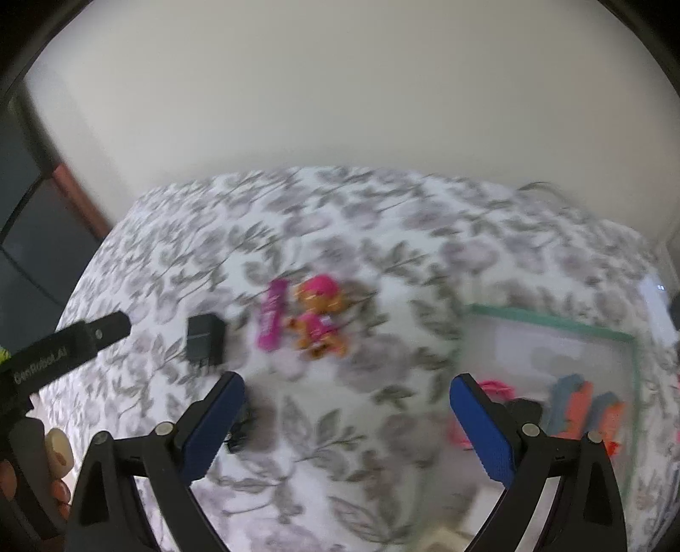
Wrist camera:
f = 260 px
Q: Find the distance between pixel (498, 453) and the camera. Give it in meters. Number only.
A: 0.063
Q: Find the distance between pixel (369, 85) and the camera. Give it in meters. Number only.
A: 0.289
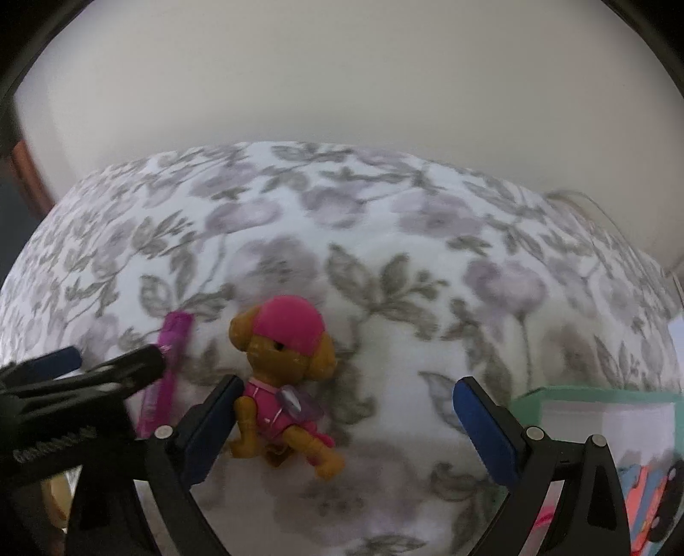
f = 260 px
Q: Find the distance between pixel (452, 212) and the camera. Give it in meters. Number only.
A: 0.196
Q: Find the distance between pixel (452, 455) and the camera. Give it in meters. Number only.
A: 0.105
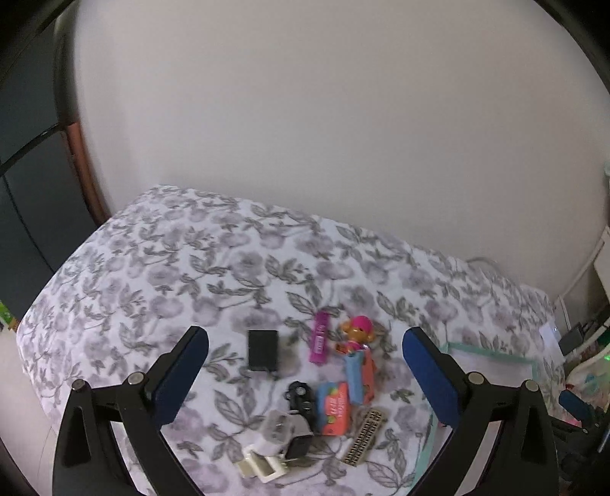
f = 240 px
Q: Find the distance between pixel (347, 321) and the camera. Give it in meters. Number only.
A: 0.318
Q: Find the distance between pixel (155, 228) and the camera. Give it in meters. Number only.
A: 0.490
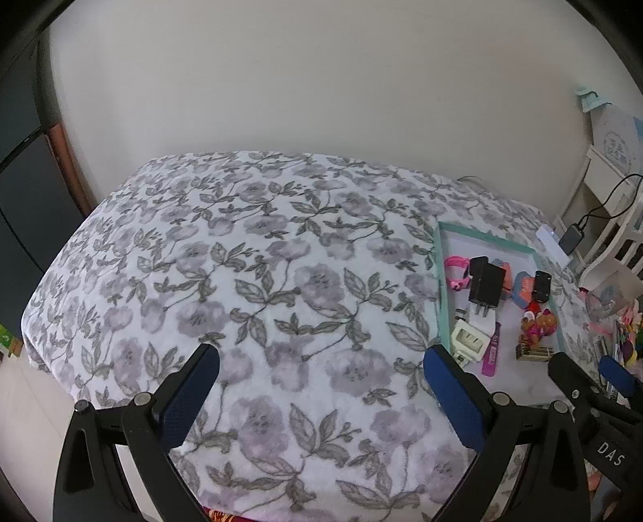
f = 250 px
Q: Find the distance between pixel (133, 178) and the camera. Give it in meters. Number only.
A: 0.590
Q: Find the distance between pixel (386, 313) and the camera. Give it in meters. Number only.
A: 0.307
